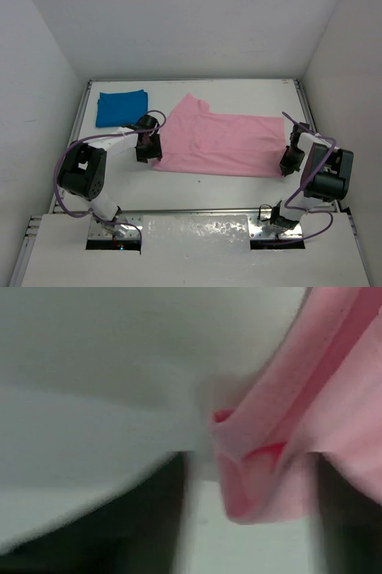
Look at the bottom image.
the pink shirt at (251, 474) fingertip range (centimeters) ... 2.8
